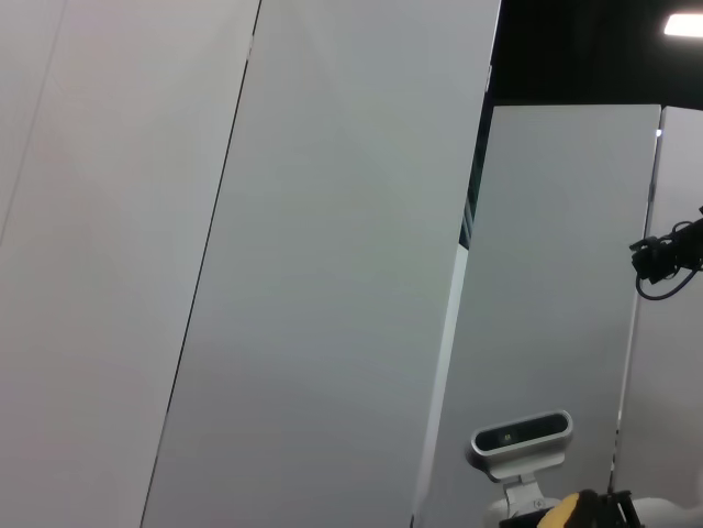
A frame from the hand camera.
> Guess how far point (525, 282) is from the lens. Answer in cm. Tell me briefly.
It's roughly 120.1 centimeters from the lens.
> the depth at point (166, 444)? Answer in cm. Tell me briefly.
It's about 94.7 centimeters away.
> Point (514, 70) nearer to the lens than point (343, 78)? (yes/no)
no
> Depth reading at point (292, 419)? Answer in cm. Tell me briefly.
Somewhere near 95.6 centimeters.
> I'd like the distance from the camera to point (422, 365). Answer in cm. Tell me briefly.
Point (422, 365) sits about 97.3 centimeters away.
> If you measured straight from point (422, 365) to point (166, 444) with a ruler, what would you get? Answer in cm. Tell me briefly.
That's roughly 38.0 centimeters.
> Range to point (210, 169)? Answer in cm. Tell me briefly.
Approximately 99.5 centimeters.
